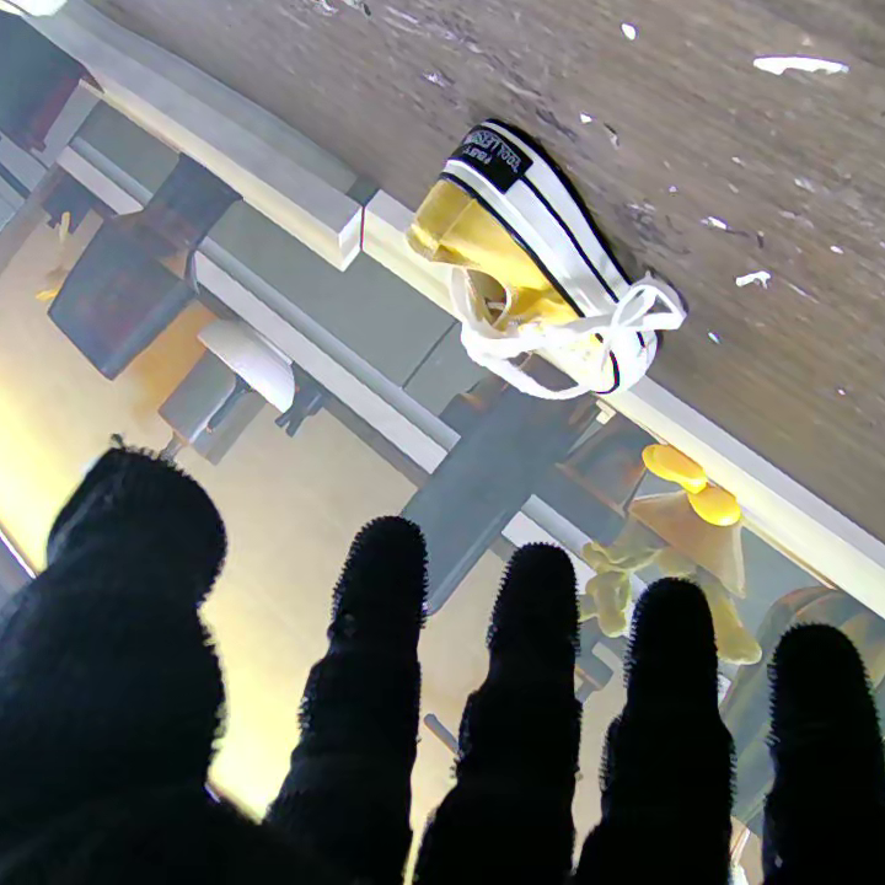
will need to grip the shoe, how wide is it
[m]
0.092 m

Looking at this photo, what's the depth of the shoe, in m?
0.352 m

